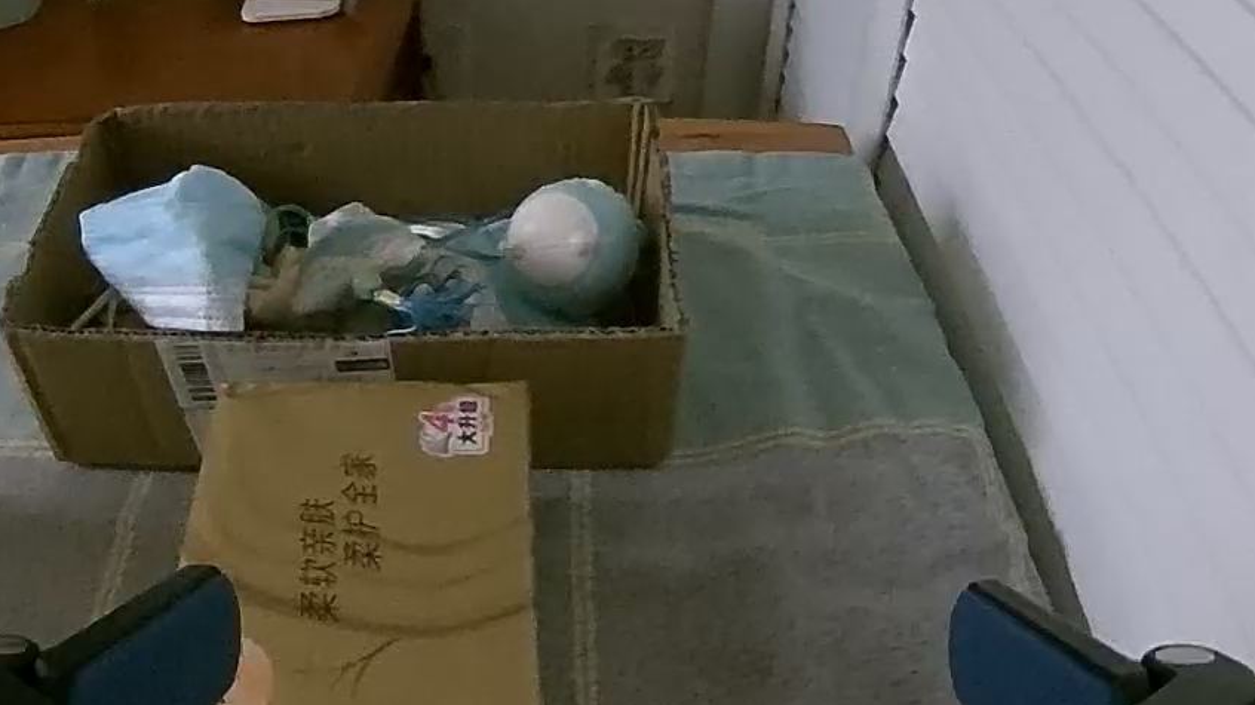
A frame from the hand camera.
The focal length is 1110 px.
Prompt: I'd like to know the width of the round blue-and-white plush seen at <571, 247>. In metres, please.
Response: 0.046

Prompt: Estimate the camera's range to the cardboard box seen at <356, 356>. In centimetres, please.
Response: 33.2

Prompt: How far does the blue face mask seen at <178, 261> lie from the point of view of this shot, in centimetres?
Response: 32.0

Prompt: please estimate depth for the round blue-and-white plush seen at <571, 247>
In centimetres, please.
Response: 36.7

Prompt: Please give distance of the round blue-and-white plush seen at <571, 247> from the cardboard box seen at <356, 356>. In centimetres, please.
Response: 8.2

